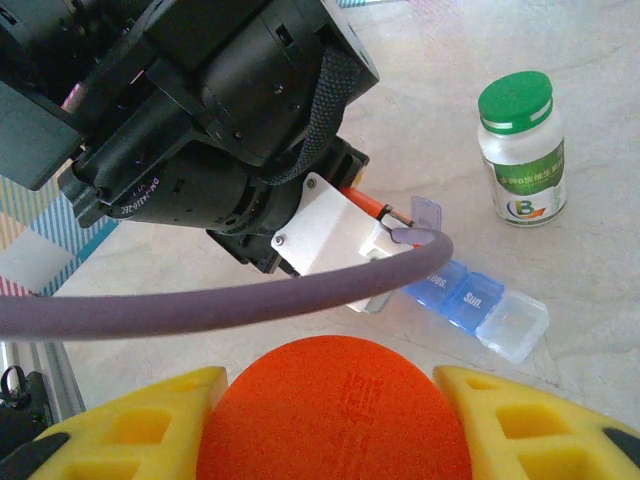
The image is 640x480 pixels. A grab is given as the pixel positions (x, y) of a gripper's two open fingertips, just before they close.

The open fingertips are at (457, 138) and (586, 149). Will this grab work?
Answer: Yes

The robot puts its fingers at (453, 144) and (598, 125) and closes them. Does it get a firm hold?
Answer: Yes

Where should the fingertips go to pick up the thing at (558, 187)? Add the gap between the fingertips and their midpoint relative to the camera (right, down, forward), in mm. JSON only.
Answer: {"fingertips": [[462, 148], [582, 120]], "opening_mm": 70, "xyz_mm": [132, -69, 253]}

